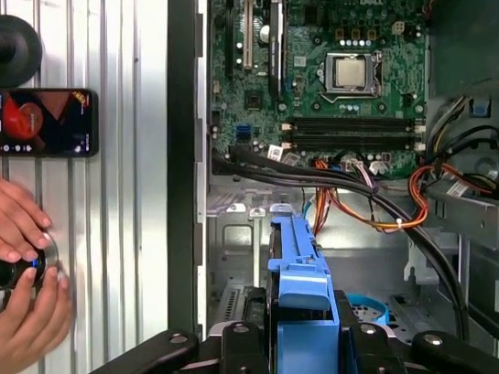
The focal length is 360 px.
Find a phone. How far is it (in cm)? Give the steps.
Location: (38, 122)
Endpoints: (40, 90), (40, 155)
Apparent size = 155 - 90 = 65 px
Real size: about 7.6 cm
Depth = focal length * real size / apparent size = 360 * 7.6 / 65 = 42.1 cm
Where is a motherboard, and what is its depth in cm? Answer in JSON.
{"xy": [319, 54], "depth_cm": 40.9}
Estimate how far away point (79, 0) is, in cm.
42.3
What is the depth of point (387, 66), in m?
0.41
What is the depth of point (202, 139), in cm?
26.4
